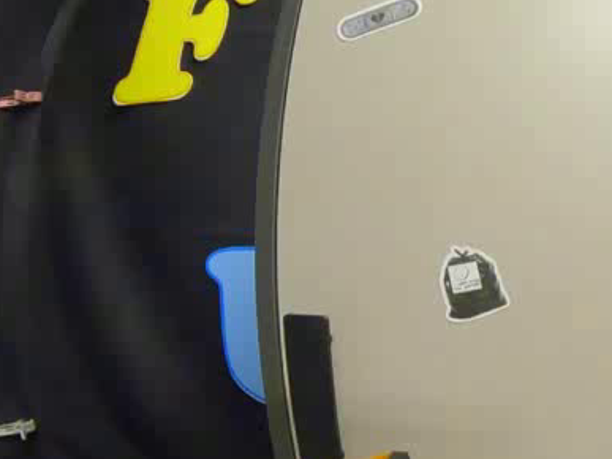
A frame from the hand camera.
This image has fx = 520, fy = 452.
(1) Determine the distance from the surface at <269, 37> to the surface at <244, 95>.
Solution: Around 0.127 meters
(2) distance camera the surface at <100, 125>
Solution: Around 0.963 meters
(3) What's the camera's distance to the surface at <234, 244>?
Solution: Around 0.891 meters
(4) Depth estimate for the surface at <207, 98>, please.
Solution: Around 0.908 meters
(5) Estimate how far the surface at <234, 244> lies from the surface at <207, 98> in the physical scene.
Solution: Around 0.294 meters
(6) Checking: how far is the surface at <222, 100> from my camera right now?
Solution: Around 0.901 meters
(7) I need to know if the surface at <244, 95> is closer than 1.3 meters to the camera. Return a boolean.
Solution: True
